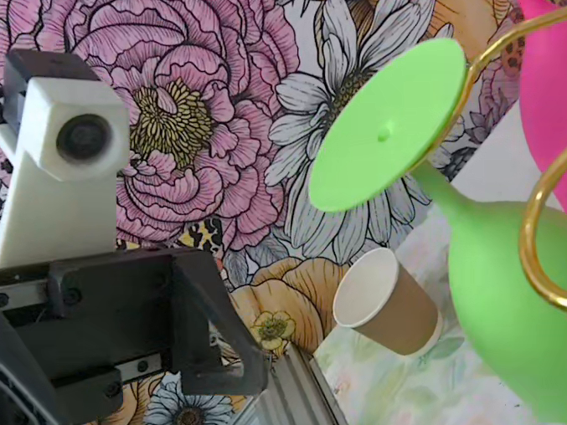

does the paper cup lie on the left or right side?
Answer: Right
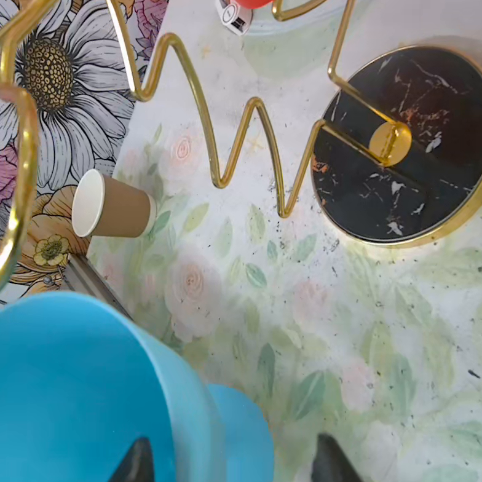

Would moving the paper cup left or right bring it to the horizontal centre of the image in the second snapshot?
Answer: Right
